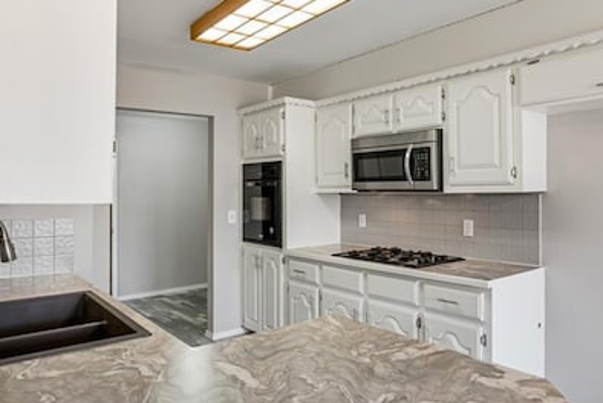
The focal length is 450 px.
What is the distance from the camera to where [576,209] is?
2485mm

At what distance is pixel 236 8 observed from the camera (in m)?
2.38

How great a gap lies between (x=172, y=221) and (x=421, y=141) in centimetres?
387

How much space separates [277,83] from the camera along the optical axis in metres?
4.46

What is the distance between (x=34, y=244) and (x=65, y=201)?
6.94 ft

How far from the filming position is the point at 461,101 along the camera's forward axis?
2694 mm

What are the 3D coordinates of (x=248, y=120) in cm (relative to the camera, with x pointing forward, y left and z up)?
(409, 49, 75)

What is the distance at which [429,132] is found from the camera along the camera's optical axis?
2.86 m

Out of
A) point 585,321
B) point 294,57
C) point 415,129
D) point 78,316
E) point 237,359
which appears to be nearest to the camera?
point 237,359

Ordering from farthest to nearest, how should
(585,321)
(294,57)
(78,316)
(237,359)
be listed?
1. (294,57)
2. (585,321)
3. (78,316)
4. (237,359)

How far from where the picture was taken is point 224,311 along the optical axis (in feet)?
13.5

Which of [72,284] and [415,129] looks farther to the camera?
[415,129]

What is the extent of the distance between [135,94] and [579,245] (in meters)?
3.37

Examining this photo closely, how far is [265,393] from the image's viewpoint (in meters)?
1.00

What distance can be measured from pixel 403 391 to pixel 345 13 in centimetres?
236

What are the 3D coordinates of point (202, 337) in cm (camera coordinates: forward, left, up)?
(419, 92, -127)

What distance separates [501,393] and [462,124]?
6.44 feet

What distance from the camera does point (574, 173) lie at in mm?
2489

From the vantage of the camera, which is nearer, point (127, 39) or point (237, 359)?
point (237, 359)

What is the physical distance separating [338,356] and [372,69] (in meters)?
2.78

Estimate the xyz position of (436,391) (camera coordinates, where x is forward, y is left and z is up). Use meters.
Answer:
(1.02, -0.30, -0.43)

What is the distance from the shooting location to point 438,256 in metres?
3.08
